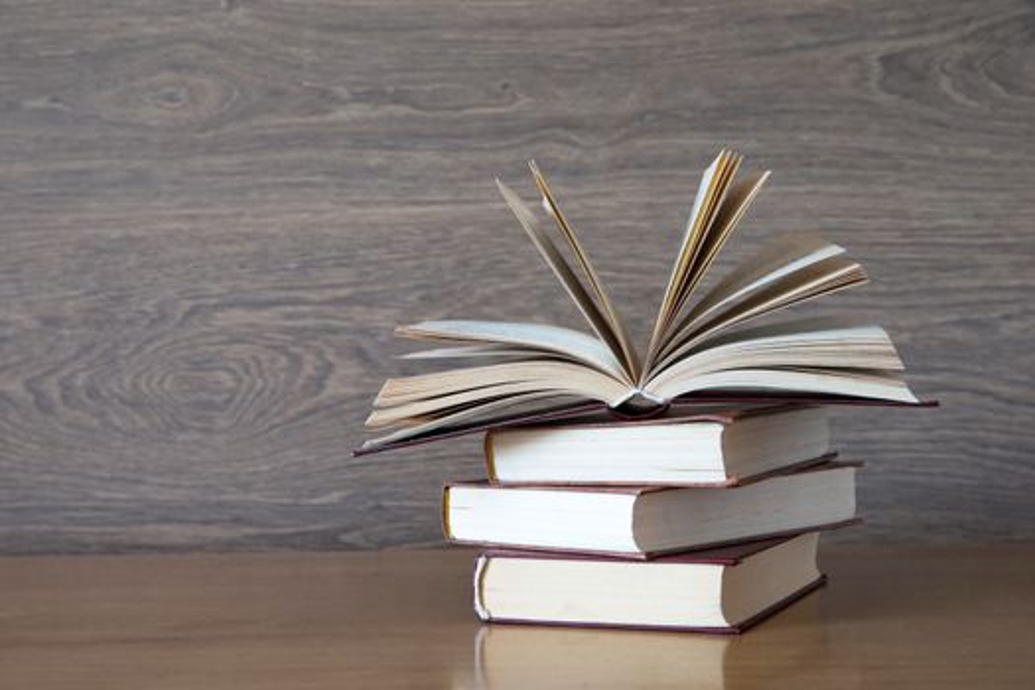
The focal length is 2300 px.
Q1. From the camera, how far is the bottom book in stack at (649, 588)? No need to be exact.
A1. 46 inches.

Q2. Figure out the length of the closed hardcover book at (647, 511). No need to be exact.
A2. 8 inches.

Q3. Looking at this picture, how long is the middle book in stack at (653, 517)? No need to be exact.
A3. 8 inches.

